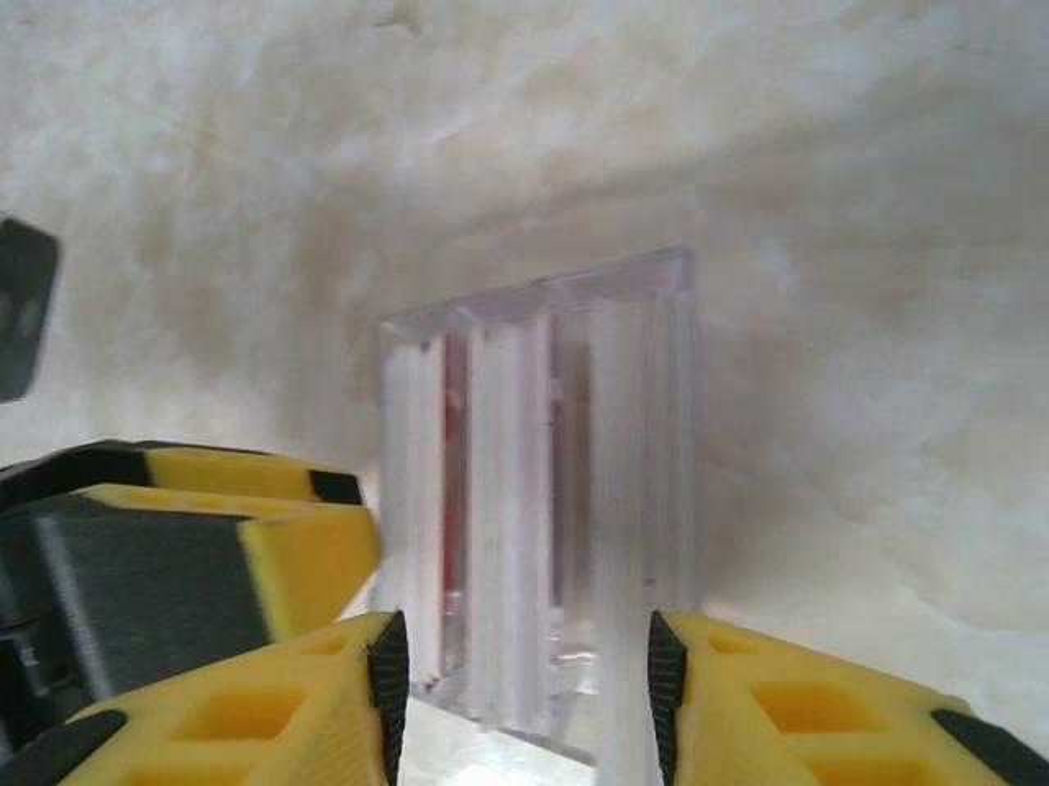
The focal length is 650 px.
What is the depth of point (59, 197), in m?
0.399
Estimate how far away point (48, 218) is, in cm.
40.4
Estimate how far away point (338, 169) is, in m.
0.268
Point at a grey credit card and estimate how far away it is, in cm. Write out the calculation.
Position in the image: (30, 252)
Edges: (30, 226), (30, 385)
Apparent span = 385 - 226 = 159 px
Actual span ~ 4.0 cm
Depth = focal length * actual span / apparent span = 650 * 4.0 / 159 = 16.4 cm
